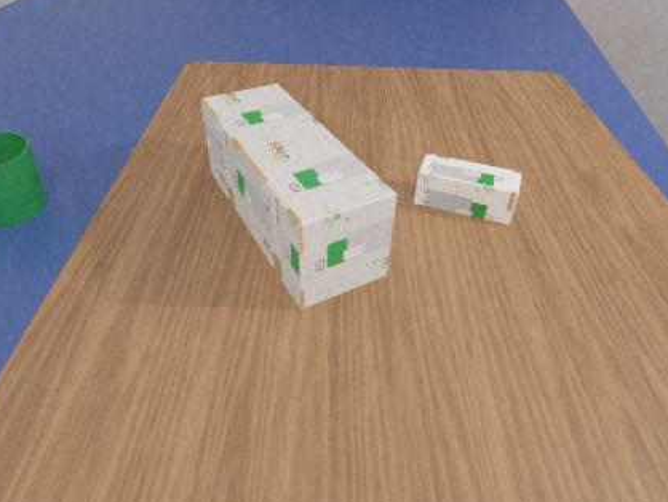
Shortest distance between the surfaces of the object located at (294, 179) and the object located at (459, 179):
4.6 centimetres
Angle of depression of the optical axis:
43 deg
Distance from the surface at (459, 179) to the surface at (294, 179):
9.9 centimetres
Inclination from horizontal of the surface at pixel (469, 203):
90 deg
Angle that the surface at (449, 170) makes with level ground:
2 deg
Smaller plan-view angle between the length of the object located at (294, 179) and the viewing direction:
31 deg
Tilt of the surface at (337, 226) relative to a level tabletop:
90 deg
